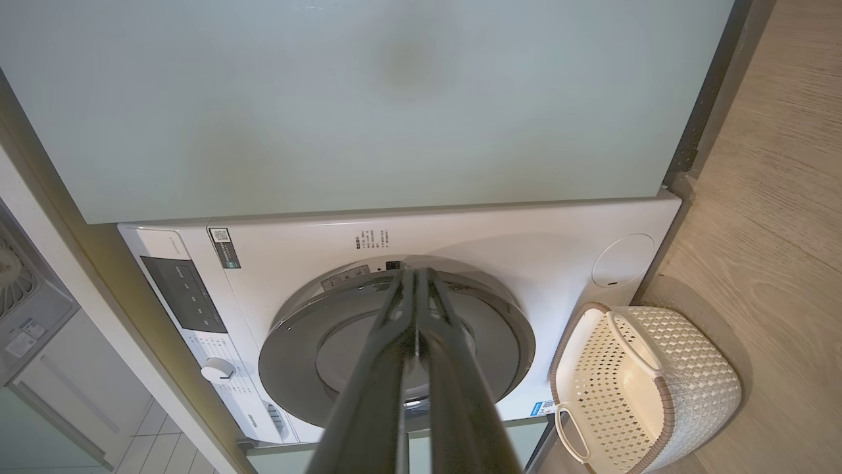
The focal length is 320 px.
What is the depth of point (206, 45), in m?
0.303
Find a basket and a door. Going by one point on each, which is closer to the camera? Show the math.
Basket: at (690, 389), depth ≈ 39.1 cm
Door: at (297, 355), depth ≈ 50.3 cm
Comparison: 39.1 < 50.3
Closer: basket
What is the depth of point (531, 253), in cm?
49.4
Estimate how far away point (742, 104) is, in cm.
41.5
